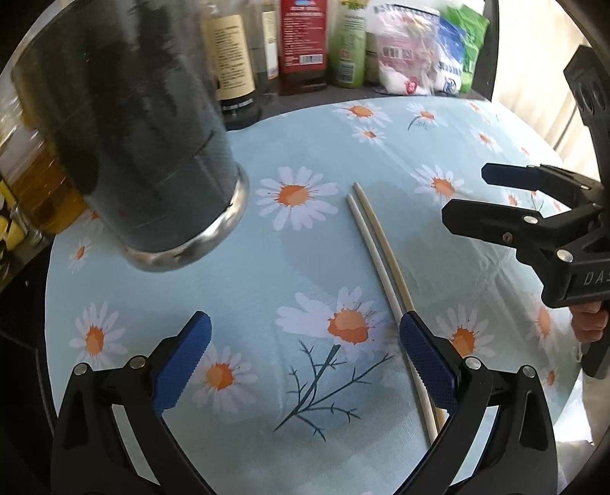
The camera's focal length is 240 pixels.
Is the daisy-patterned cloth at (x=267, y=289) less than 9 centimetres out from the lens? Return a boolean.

False

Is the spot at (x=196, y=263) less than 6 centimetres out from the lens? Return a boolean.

False

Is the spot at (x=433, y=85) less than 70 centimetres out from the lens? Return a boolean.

True

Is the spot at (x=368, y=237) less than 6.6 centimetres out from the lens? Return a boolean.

False

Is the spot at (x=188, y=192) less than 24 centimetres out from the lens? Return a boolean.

True

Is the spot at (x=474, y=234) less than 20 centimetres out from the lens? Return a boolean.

True

